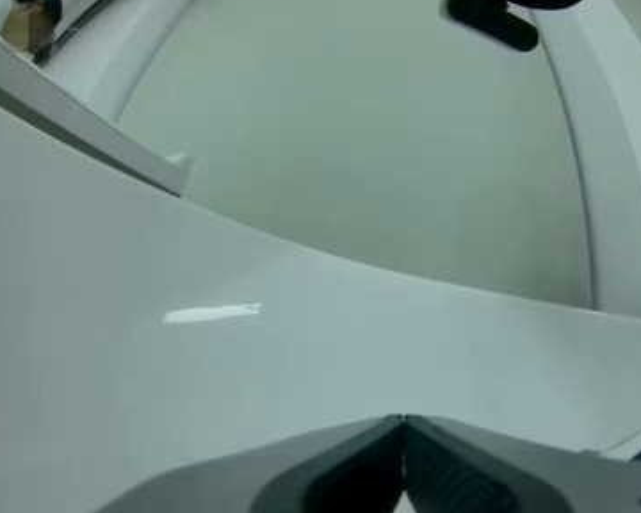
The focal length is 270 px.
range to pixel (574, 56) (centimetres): 39
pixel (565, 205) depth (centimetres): 41
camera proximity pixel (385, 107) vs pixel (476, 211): pixel (476, 211)
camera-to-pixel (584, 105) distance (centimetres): 38
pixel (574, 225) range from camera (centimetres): 40
